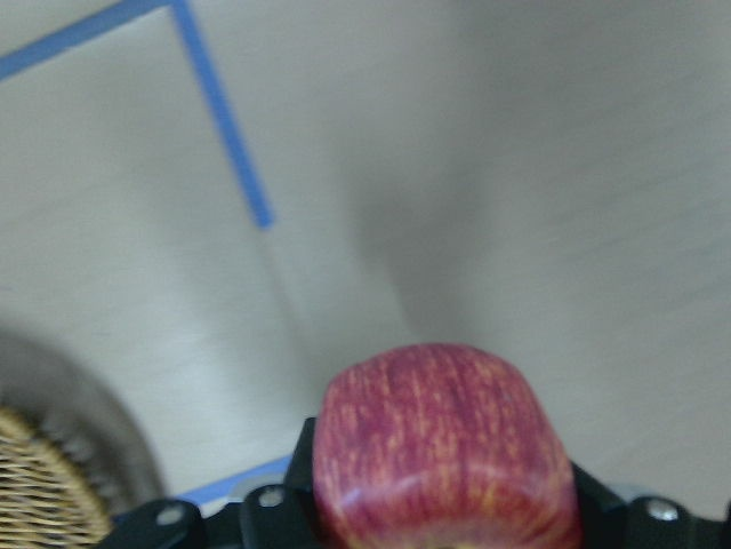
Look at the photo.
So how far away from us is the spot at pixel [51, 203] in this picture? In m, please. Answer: 0.257 meters
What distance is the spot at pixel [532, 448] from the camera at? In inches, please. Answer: 4.4 inches
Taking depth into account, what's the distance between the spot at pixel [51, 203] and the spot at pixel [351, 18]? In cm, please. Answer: 16.9 centimeters
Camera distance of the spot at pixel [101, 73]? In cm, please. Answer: 24.8 centimeters
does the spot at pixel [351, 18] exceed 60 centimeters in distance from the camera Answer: nope
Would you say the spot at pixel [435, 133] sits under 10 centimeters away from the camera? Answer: nope
